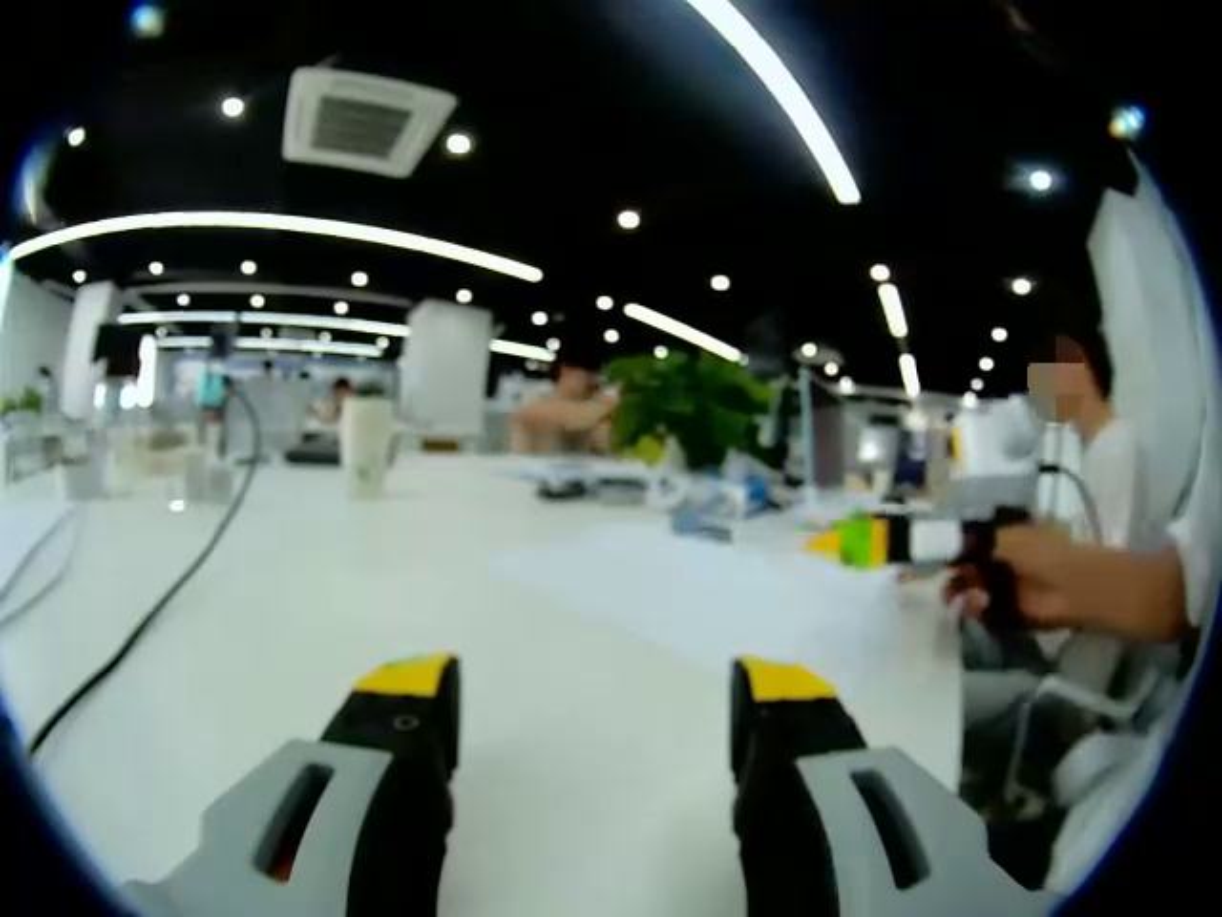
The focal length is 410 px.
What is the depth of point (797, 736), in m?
0.065
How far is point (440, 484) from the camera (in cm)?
65.6
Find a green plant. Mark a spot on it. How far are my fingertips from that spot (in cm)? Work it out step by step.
Where the fingertips would meet: at (598, 634), depth: about 12.4 cm
Green plant: at (701, 400), depth: about 62.1 cm
Forward = object depth - fingertip depth = 62.1 - 12.4 = 49.7 cm
Right of the fingertips: about 15.2 cm
Down from the fingertips: about -17.0 cm
Total distance = sqrt(forward^2 + right^2 + down^2) = sqrt(49.7^2 + 15.2^2 + (-17.0)^2) = 54.7 cm
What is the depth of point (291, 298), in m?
4.173
